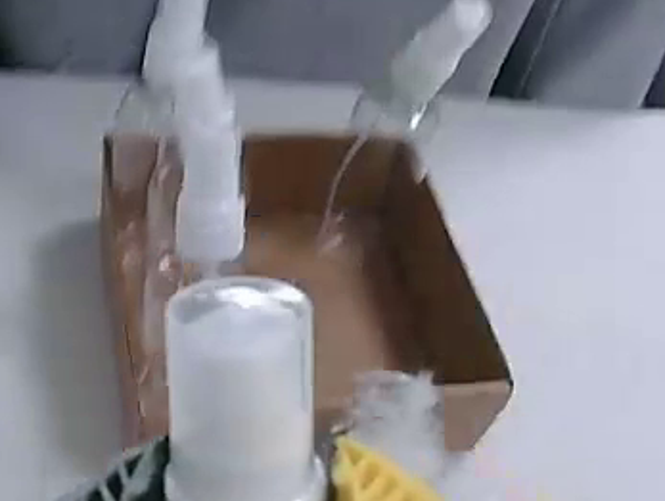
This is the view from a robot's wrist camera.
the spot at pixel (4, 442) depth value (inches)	13.7
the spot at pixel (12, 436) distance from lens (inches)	13.8
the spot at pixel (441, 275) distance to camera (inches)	16.1
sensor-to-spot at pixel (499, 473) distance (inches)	15.6
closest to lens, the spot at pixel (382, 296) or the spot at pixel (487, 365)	spot at pixel (487, 365)
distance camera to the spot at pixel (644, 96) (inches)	24.1
